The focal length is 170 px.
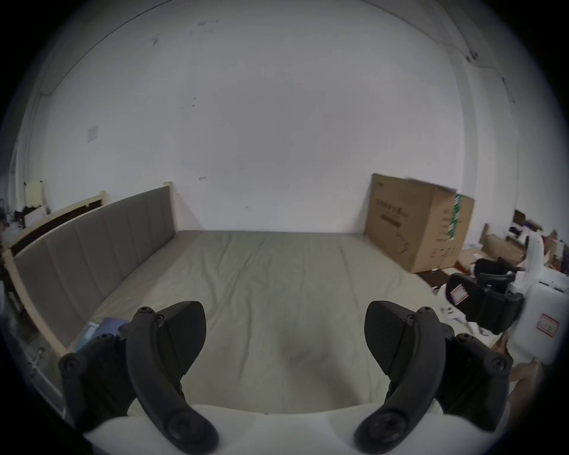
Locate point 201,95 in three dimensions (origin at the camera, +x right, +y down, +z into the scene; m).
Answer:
(-0.580, -0.931, 0.842)

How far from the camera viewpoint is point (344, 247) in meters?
1.034

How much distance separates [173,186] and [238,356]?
1189 mm

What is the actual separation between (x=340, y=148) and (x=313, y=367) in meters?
1.213

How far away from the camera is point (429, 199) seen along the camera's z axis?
0.625 m

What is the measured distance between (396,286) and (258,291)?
0.620 m

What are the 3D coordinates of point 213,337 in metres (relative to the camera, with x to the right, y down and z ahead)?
(-0.209, 0.323, 0.401)

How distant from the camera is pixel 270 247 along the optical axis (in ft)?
3.207

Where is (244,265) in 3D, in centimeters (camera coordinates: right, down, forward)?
(-19.3, 18.0, 78.7)

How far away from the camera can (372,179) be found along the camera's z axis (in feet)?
3.792

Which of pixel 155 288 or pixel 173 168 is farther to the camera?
pixel 173 168

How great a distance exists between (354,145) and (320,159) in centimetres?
28.4

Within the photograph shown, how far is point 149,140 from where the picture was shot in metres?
0.902

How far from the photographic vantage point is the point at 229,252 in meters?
0.891

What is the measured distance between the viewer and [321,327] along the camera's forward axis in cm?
47.1

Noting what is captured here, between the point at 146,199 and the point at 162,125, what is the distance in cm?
62.5

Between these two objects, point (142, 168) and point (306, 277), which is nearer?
point (306, 277)

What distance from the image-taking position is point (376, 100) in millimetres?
921

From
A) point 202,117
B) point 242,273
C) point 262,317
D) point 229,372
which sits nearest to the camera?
point 229,372

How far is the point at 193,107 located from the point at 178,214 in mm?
804

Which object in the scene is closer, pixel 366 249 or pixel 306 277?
pixel 306 277

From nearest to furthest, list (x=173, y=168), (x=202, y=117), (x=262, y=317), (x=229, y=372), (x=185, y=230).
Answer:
(x=229, y=372), (x=262, y=317), (x=202, y=117), (x=173, y=168), (x=185, y=230)

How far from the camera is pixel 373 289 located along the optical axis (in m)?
0.639
